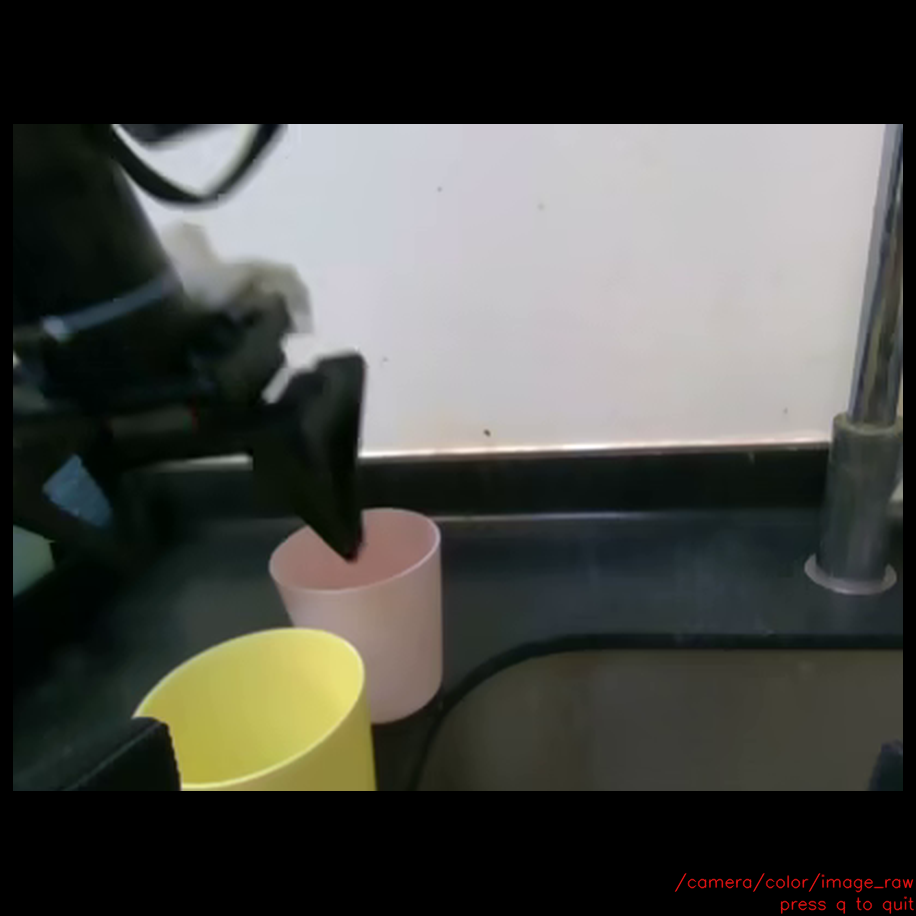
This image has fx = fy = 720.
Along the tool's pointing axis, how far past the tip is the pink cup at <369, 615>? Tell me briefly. It's 16.8 cm.
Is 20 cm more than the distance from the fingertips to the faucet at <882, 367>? No.
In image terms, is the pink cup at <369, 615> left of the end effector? Yes.
